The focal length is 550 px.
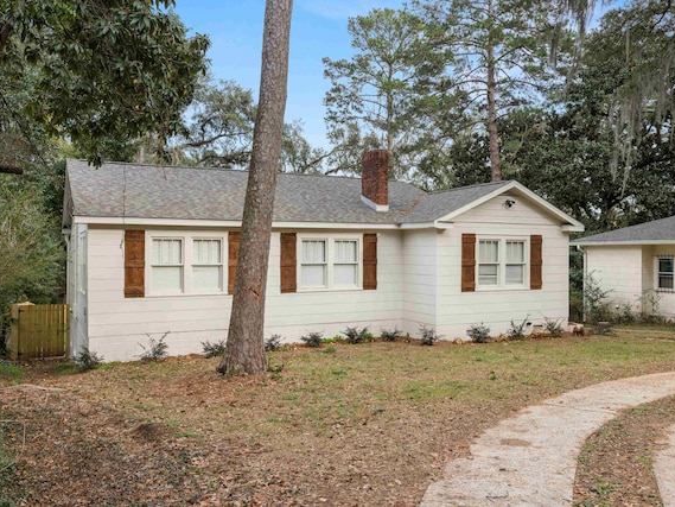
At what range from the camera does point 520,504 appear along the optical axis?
3924 millimetres

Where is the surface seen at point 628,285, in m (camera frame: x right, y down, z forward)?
(9.25, 1.02, 17.57)

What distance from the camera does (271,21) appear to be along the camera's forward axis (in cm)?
821

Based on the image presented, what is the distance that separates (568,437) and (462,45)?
70.3 feet

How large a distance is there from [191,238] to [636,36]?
31.1 feet

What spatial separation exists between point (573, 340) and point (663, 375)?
4.46 meters

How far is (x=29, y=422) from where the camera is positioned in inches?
245

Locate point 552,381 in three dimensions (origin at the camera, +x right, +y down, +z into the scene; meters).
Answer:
(3.23, 1.93, 8.31)

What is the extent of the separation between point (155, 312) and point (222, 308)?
134 cm

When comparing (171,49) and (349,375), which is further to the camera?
(349,375)

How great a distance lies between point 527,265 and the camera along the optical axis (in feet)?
44.8

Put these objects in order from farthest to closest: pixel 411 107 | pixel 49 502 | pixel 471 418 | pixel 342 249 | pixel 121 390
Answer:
pixel 411 107 > pixel 342 249 > pixel 121 390 > pixel 471 418 > pixel 49 502

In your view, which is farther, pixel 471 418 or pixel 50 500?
pixel 471 418

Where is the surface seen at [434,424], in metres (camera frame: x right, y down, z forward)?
(1.05, 1.85, 5.98)

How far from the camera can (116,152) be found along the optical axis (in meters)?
19.7

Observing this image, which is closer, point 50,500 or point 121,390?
point 50,500

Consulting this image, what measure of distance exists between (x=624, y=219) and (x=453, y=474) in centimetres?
2302

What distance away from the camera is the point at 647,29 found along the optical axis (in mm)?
10283

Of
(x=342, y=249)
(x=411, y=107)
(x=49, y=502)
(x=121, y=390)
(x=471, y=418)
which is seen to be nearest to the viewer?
(x=49, y=502)

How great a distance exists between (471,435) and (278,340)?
6.75 meters

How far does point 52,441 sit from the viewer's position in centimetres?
559

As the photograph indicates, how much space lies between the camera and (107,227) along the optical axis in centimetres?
1032

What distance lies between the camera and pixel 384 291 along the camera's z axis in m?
13.3
